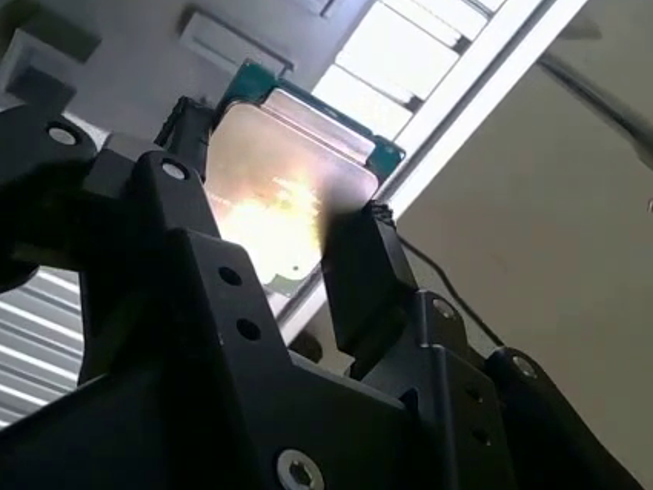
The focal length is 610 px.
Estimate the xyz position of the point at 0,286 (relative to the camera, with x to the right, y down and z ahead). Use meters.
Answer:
(-0.052, 0.007, 0.092)

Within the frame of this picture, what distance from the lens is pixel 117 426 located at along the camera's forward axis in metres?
0.067

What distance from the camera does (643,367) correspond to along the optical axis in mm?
1747

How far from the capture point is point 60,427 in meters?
0.063

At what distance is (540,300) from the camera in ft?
5.124

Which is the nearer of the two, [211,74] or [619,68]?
[211,74]

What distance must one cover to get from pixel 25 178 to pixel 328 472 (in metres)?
0.060

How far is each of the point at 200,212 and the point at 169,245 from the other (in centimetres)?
1.1

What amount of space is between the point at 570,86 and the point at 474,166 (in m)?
0.695

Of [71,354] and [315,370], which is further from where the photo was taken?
[71,354]

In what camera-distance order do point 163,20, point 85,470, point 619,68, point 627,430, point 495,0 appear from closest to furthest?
point 85,470 < point 163,20 < point 495,0 < point 619,68 < point 627,430

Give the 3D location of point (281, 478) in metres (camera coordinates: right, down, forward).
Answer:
(-0.005, 0.023, 0.062)

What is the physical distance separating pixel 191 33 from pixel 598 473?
0.256 m

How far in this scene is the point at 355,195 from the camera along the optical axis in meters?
0.141

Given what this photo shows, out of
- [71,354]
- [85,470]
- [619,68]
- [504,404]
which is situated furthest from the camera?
[619,68]

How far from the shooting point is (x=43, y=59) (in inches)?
11.52

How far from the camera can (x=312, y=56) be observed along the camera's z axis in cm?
30.9

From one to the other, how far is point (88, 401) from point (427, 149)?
12.21 inches

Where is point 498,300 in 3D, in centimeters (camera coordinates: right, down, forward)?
(41.6, 13.2, 155.1)

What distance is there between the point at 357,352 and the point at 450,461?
52 mm

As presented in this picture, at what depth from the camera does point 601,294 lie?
5.144 feet

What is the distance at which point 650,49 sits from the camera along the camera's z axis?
121.2 centimetres
